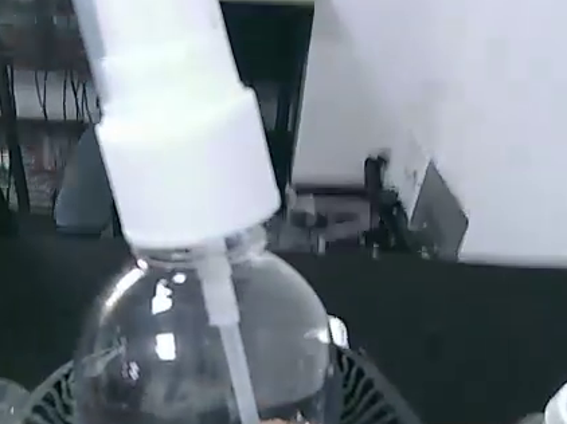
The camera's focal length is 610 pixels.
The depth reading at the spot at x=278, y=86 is 194.3 centimetres.
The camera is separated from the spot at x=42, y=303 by 41.2 centimetres.
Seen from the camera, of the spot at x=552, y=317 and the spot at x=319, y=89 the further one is the spot at x=319, y=89.
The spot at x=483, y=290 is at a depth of 46.1 centimetres.
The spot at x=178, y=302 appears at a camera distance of 9.2 centimetres.
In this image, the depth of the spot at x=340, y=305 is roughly 43.8 centimetres.
